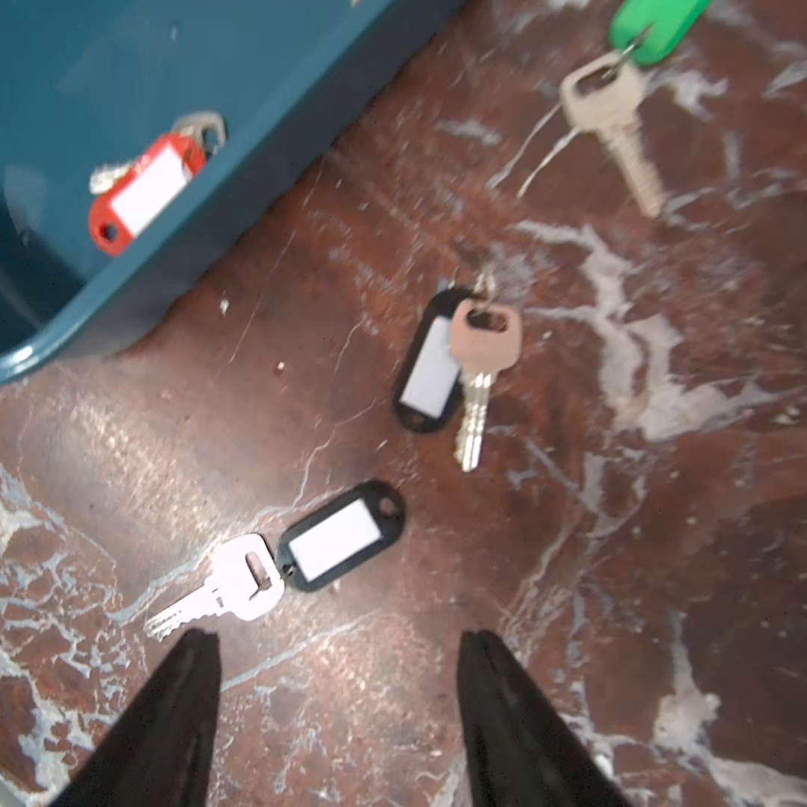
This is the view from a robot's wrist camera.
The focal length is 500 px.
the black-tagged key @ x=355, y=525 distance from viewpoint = 0.17 m.
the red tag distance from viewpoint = 0.18 m.
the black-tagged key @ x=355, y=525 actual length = 0.05 m.
